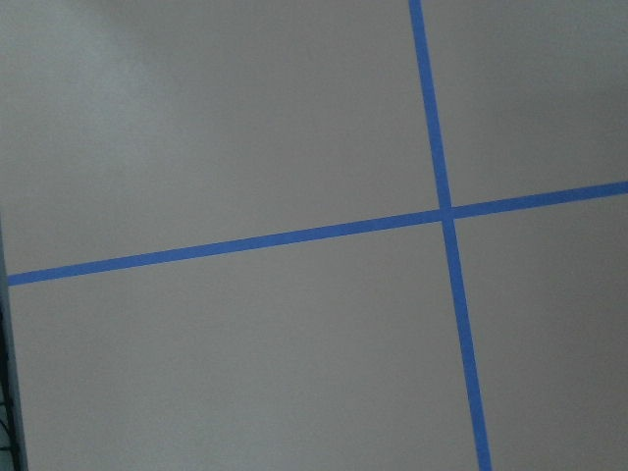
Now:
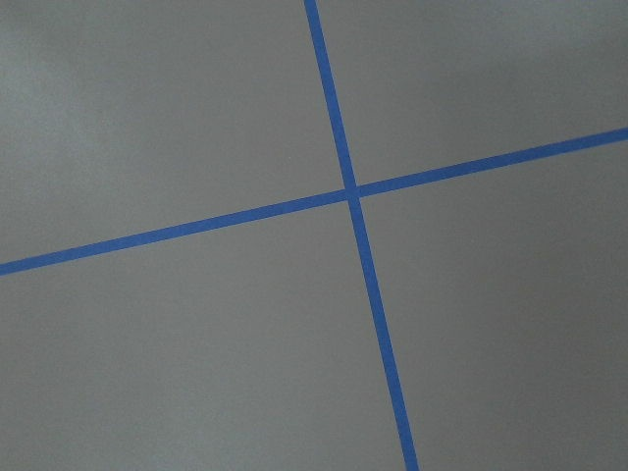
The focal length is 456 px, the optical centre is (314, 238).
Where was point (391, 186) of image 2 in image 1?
[488, 209]
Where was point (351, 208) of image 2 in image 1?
[445, 229]
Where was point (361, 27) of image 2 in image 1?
[468, 42]
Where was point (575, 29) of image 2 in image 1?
out of view
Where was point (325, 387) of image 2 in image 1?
[405, 406]
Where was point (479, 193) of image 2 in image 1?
[581, 223]
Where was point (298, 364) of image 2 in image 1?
[379, 381]
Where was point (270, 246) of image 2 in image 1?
[358, 261]
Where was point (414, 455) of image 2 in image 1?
out of view
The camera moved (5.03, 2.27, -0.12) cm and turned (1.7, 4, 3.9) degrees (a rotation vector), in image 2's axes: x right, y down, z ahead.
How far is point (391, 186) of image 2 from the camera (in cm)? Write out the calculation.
In image 1: (488, 209)
Lens distortion: small
With the camera's turn undone = (488, 209) rotated by (-1.7, -4, -3.9) degrees = (450, 213)
Shift in x = 450 − 391 = 59 px
Pixels from centre = 450 − 314 = 136 px
Depth = (focal length × move right − pixels from centre × move ahead) / shift = (456 × 5.03 − 136 × (-0.12)) / 59 = (2293.68 − (-16.32)) / 59 = 2310 / 59 = 39.2 cm
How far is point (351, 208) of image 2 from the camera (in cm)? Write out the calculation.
In image 1: (445, 229)
Lens distortion: small
With the camera's turn undone = (445, 229) rotated by (-1.7, -4, -3.9) degrees = (411, 235)
Shift in x = 411 − 351 = 60 px
Pixels from centre = 411 − 314 = 97 px
Depth = (focal length × move right − pixels from centre × move ahead) / shift = (456 × 5.03 − 97 × (-0.12)) / 60 = (2293.68 − (-11.64)) / 60 = 2305.32 / 60 = 38.4 cm
